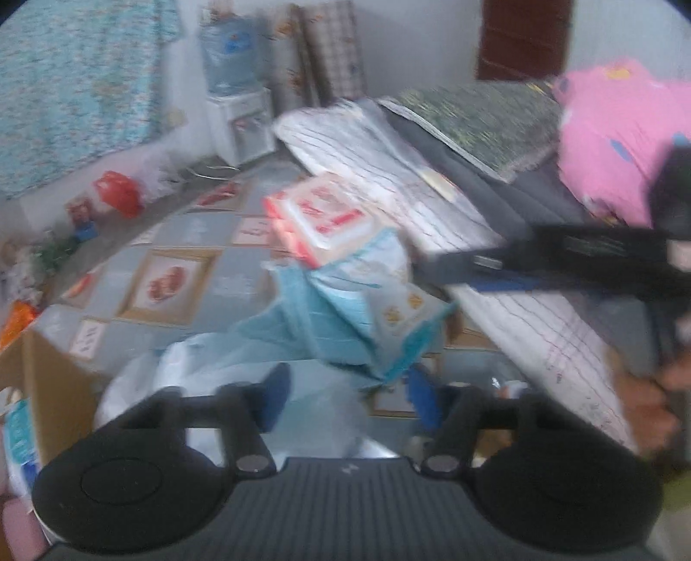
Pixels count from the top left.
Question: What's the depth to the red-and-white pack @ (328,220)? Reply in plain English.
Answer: About 35.5 cm.

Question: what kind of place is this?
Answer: it looks like a lived-in room in a home, with a patterned floor and household stuff lying around.

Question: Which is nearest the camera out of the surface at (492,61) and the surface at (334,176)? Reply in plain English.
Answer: It's the surface at (334,176).

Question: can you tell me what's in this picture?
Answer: a blurry view past a black gripper of a cluttered room, with plastic packaging and a red and white pack in the middle, bedding and a pink pillow on the right, and a water dispenser at the back.

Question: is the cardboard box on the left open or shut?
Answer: open at the top

